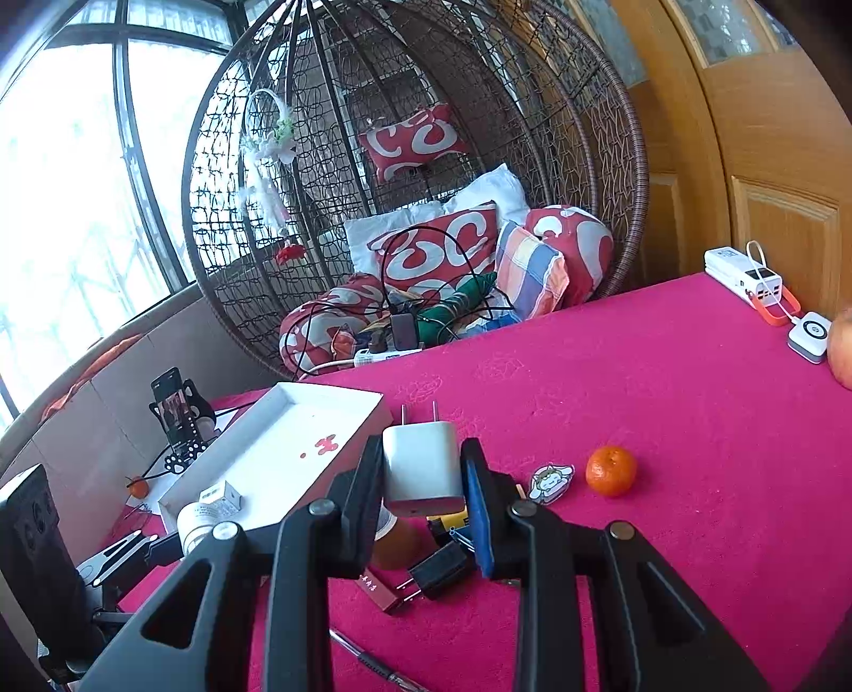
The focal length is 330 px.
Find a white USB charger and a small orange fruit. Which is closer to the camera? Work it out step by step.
White USB charger: at (421, 452), depth ~ 10.6 cm
Small orange fruit: at (611, 469), depth ~ 19.9 cm
Depths: 10.6 < 19.9
Answer: white USB charger
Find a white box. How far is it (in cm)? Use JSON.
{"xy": [276, 452], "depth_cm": 41.8}
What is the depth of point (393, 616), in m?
0.187
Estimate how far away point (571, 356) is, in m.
0.371
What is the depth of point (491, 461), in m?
0.291
